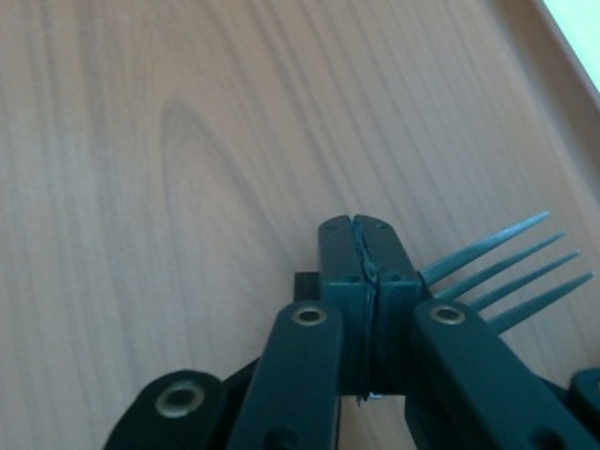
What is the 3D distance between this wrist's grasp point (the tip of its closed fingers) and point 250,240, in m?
0.028

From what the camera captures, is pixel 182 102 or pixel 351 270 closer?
pixel 351 270

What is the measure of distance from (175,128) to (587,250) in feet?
0.418

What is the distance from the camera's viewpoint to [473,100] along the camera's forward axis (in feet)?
0.419

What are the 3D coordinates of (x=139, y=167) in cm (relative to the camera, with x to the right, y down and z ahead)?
(-4.7, -1.7, 12.2)

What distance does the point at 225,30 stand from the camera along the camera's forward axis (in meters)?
0.135

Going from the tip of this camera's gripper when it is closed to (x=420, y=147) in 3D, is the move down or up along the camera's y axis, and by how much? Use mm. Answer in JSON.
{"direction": "up", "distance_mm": 30}

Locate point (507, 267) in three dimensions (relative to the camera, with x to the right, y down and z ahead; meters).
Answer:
(0.058, 0.012, 0.112)

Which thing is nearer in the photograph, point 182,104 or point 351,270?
point 351,270

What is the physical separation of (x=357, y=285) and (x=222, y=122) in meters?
0.075

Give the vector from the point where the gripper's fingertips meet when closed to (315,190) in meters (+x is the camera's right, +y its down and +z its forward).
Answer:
(-0.009, -0.017, 0.008)

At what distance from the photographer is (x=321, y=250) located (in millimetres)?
86

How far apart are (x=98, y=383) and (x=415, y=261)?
0.089 metres

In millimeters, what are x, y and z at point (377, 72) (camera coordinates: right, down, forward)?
(25, -50, 131)

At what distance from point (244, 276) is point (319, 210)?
2.8 centimetres

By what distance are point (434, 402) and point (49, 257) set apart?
10.5 centimetres

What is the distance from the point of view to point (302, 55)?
0.133 metres

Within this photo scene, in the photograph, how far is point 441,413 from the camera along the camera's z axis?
0.063m

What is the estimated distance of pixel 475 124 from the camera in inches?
4.94

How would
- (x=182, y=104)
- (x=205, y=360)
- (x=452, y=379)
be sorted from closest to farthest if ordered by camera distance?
(x=452, y=379)
(x=205, y=360)
(x=182, y=104)

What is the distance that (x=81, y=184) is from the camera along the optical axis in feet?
0.396

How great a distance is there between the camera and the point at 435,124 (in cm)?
12.6

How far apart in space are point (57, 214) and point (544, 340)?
0.140 meters

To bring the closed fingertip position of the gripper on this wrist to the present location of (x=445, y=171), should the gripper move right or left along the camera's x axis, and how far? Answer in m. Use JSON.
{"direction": "right", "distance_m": 0.031}

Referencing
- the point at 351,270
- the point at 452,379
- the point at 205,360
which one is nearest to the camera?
the point at 452,379

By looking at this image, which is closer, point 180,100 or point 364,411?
point 364,411

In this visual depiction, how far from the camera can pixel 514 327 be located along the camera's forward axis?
0.344 feet
